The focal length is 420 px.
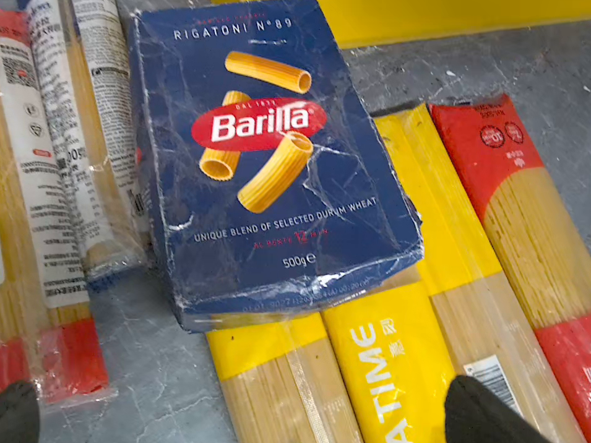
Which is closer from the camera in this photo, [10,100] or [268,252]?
[268,252]

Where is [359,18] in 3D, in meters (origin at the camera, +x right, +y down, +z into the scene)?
(0.063, -0.191, 0.410)

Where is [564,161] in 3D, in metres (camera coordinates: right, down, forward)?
(0.260, -0.059, 0.442)

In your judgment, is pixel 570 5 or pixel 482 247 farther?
pixel 570 5

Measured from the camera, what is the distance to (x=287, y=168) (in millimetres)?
256

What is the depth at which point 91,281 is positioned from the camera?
0.858 ft

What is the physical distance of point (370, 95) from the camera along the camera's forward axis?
403mm

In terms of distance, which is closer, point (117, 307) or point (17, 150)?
point (17, 150)

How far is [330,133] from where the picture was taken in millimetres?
268

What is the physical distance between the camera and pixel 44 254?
0.772ft

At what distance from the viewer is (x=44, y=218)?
9.56 inches

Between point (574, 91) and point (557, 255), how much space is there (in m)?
0.209

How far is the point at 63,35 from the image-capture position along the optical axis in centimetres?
29.3

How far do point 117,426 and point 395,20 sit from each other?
411mm

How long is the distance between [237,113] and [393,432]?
0.206 metres

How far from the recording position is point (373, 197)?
0.254 meters

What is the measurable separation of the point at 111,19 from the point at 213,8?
0.319ft

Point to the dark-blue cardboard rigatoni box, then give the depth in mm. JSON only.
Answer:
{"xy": [267, 153], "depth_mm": 256}
